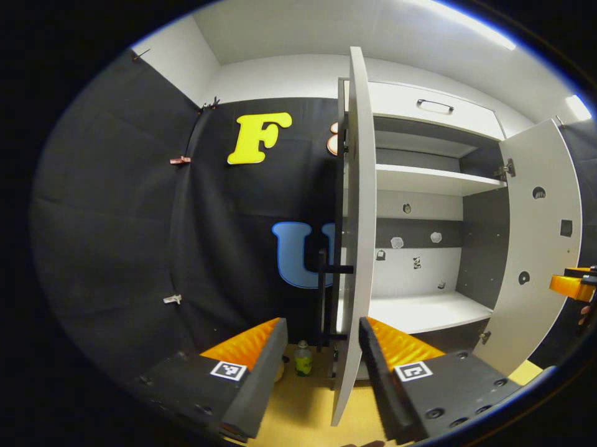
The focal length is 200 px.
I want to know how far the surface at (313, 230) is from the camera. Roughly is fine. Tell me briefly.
The camera depth at the surface at (313, 230) is 80 centimeters.
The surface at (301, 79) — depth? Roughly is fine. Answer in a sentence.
From where the picture was taken, the surface at (301, 79) is about 88 centimeters away.
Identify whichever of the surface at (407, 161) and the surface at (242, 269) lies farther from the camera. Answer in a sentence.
Between the surface at (407, 161) and the surface at (242, 269), the object deeper in the scene is the surface at (242, 269).
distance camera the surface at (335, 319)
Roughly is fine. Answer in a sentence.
The camera is separated from the surface at (335, 319) by 39 centimeters.
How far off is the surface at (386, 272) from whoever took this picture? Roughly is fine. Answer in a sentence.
Seen from the camera, the surface at (386, 272) lies at a depth of 67 centimeters.
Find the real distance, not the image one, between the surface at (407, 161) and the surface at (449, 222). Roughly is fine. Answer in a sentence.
Measured point to point, the surface at (407, 161) and the surface at (449, 222) are 33 centimeters apart.
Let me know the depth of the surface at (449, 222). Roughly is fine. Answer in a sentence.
The estimated depth of the surface at (449, 222) from the camera is 62 centimeters.
